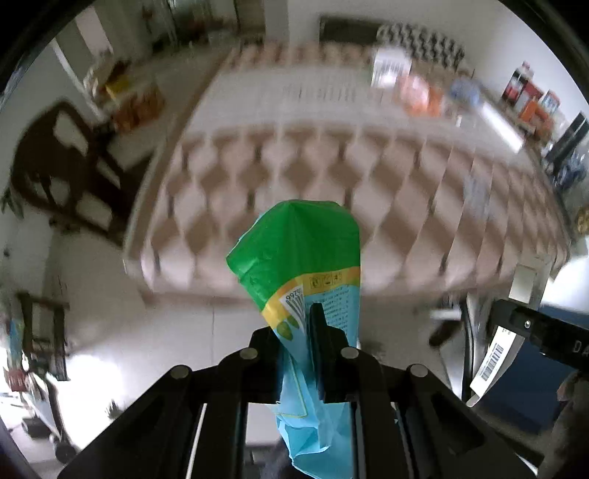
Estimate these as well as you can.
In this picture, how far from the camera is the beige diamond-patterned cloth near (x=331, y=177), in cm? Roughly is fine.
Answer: About 31 cm from the camera.
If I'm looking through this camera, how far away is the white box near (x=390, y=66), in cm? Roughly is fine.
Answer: That's 34 cm.
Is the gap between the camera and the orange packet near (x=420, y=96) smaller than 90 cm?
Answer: Yep
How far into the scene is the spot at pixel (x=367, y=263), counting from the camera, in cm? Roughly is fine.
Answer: Somewhere near 28 cm.
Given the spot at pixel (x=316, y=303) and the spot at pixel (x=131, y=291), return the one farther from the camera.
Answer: Probably the spot at pixel (x=131, y=291).
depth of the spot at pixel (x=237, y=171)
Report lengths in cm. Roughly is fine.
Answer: Estimated at 33 cm.
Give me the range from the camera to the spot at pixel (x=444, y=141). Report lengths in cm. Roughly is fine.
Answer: It's about 34 cm away.
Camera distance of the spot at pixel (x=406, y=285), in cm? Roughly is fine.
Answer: 30 cm from the camera.
